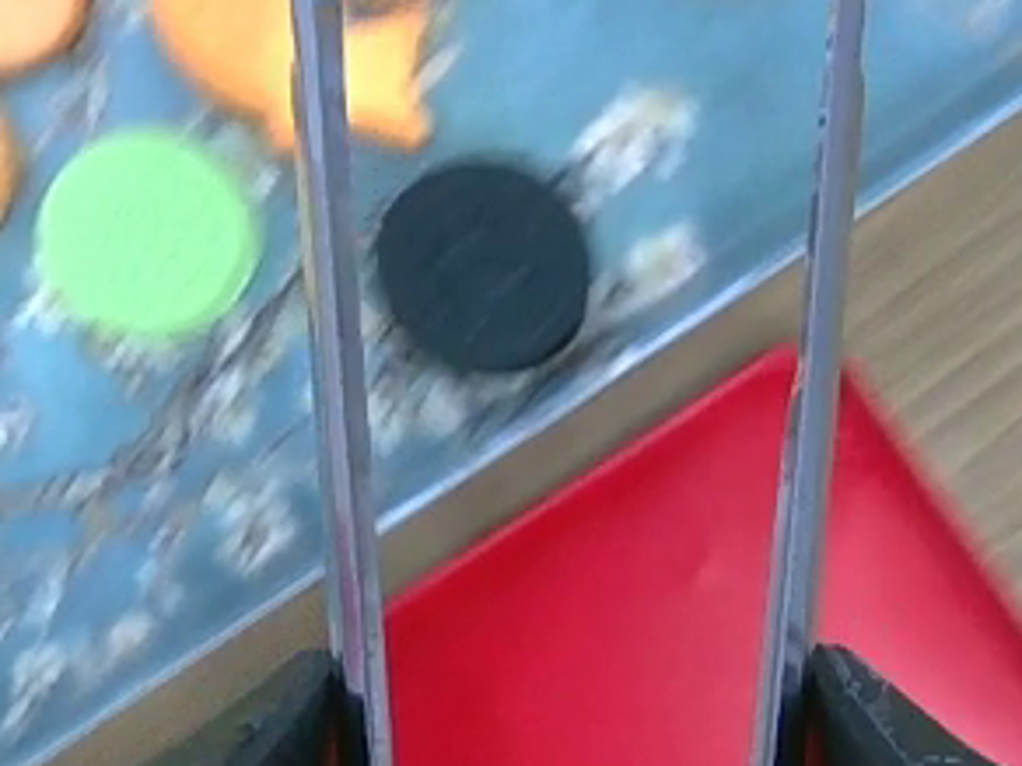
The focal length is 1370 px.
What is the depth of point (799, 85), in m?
0.30
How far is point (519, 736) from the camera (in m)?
0.28
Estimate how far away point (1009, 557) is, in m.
0.29
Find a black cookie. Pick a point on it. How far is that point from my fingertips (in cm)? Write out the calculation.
Where the fingertips would meet: pixel (568, 683), depth: about 14.9 cm
Black cookie: pixel (484, 250), depth: about 28.5 cm
Forward = object depth - fingertip depth = 28.5 - 14.9 = 13.6 cm
Right of the fingertips: about -1.9 cm
Down from the fingertips: about -7.4 cm
Distance = sqrt(forward^2 + right^2 + down^2) = sqrt(13.6^2 + (-1.9)^2 + (-7.4)^2) = 15.6 cm
